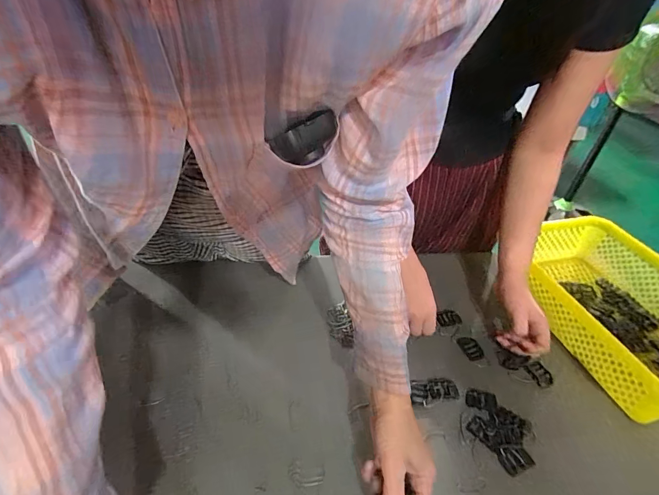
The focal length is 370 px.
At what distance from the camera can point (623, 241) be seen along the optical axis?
0.68 m

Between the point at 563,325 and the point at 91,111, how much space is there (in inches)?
25.21

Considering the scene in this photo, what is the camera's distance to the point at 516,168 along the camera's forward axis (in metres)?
0.56

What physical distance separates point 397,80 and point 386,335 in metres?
0.24

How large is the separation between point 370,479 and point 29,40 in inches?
16.89

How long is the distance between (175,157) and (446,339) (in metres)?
0.47

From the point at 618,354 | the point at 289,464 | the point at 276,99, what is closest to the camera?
the point at 276,99

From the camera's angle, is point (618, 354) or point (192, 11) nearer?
point (192, 11)

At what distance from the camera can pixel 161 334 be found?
1.724ft

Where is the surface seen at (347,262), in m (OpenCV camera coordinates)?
(0.019, 0.016, 0.389)

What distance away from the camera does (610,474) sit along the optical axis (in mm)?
440

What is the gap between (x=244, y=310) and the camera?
0.60m

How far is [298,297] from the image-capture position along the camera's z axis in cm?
61.6

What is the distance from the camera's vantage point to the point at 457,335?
580 mm

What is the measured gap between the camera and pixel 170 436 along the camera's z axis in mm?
433

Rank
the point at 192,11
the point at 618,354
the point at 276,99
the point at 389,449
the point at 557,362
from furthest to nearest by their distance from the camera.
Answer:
the point at 557,362 > the point at 618,354 > the point at 389,449 > the point at 276,99 > the point at 192,11

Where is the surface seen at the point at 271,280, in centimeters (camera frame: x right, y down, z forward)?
(-10.1, 5.7, 64.3)

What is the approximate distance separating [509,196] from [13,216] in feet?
1.93

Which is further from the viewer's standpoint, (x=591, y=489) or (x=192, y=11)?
(x=591, y=489)

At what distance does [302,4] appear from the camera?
211 mm

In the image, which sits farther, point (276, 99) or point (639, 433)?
point (639, 433)

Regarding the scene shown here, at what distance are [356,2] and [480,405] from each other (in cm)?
48.1

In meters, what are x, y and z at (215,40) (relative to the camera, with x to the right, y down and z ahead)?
(-0.067, -0.121, 0.216)
